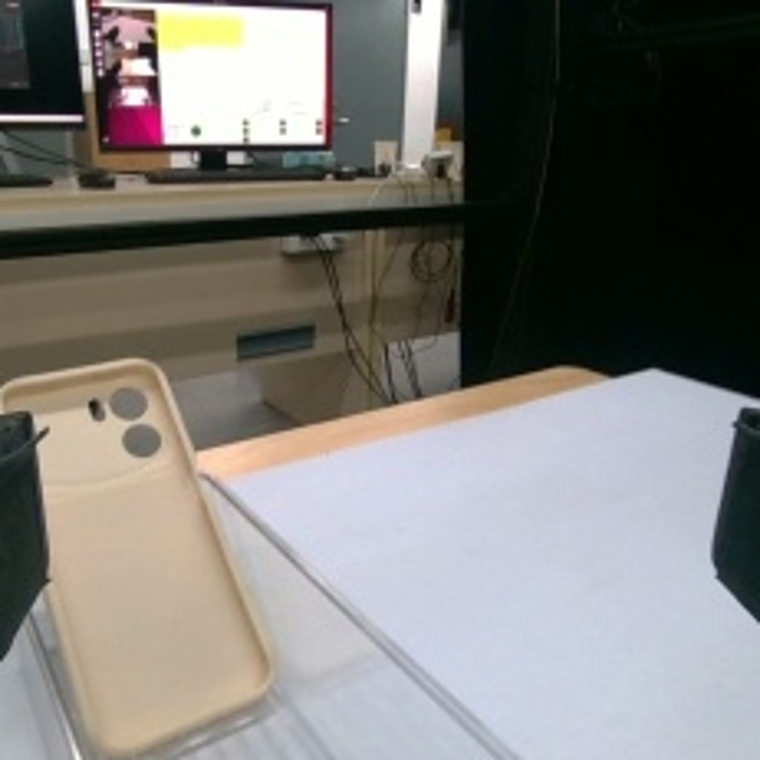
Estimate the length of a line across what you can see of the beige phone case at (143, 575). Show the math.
Actual size: about 16.8 cm
Opposite edges: (85, 366), (187, 731)
Size in pixels = sqrt((187 - 85)^2 + (731 - 366)^2) = 379 px
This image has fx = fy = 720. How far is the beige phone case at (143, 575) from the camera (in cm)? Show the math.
Depth = focal length * actual size / size in pixels = 720 * 16.8 / 379 = 31.9 cm
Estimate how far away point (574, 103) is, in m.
1.441
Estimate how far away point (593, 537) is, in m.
0.425
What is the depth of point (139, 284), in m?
1.492
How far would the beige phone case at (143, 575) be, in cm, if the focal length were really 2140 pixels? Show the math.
Depth = focal length * actual size / size in pixels = 2140 * 16.8 / 379 = 94.9 cm
